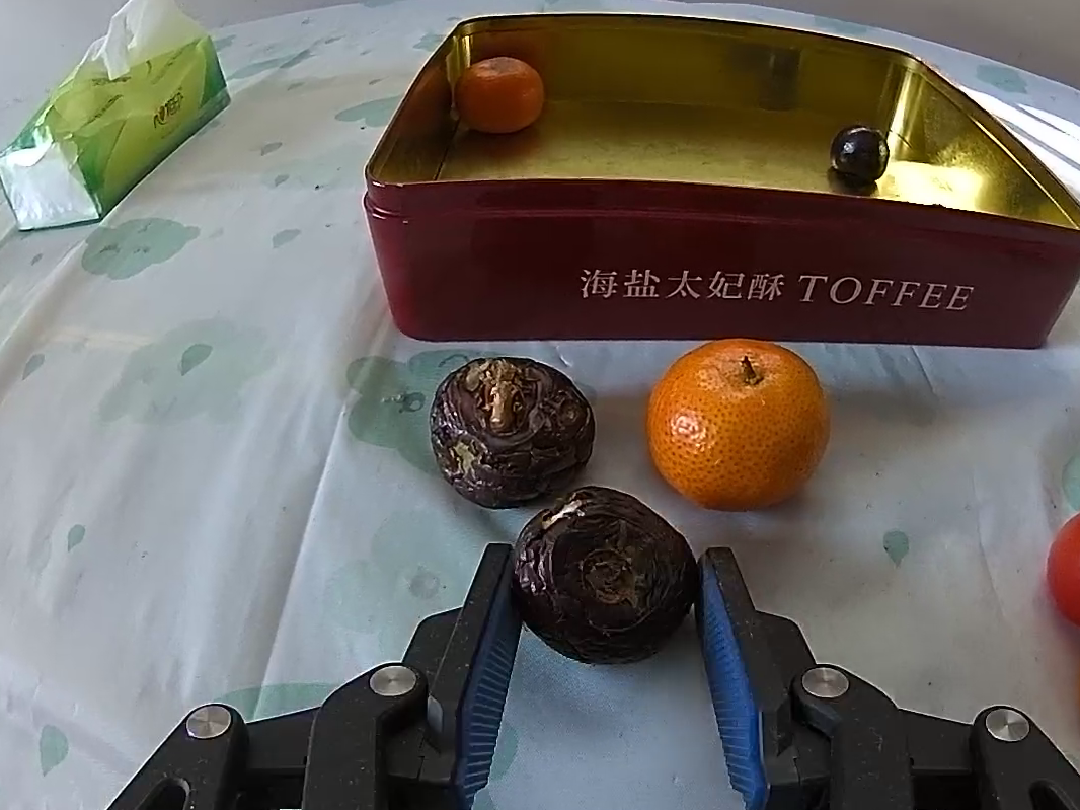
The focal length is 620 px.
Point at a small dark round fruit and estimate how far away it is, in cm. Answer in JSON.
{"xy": [510, 425], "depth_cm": 13.3}
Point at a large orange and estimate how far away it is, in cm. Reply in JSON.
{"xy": [741, 412], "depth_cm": 12.7}
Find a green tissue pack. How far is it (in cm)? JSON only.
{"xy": [144, 91], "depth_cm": 24.2}
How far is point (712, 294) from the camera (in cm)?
17.0
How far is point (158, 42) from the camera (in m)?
0.242
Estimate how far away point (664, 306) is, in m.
0.173
